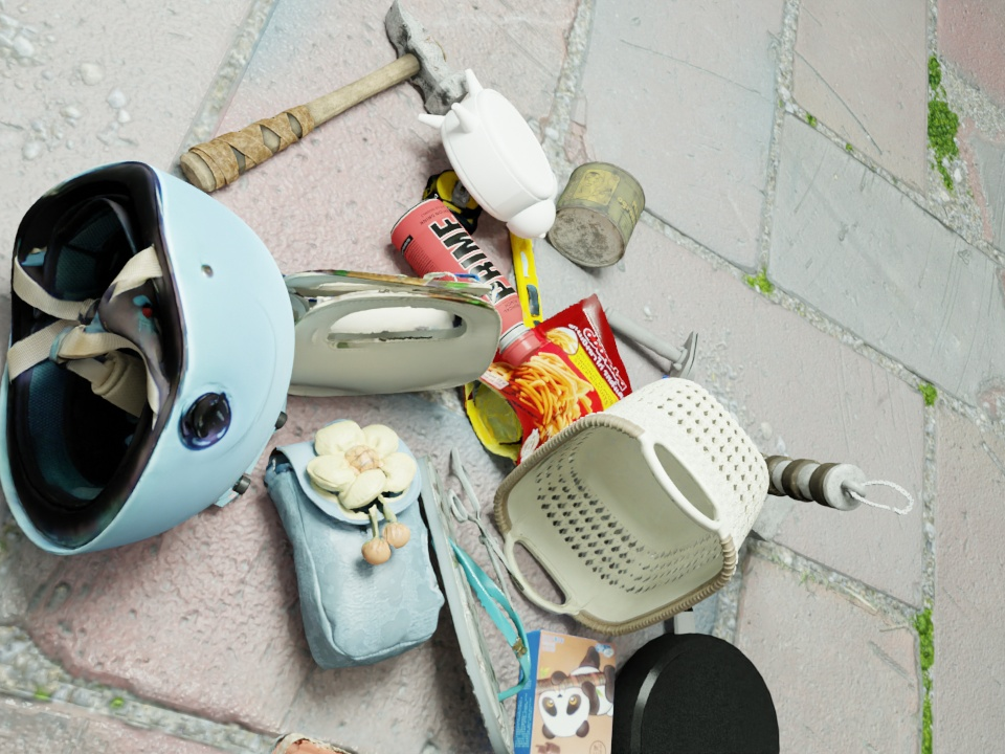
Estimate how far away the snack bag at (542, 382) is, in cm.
97.6
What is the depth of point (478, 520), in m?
0.847
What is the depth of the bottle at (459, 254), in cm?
91.7
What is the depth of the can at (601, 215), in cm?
104.3
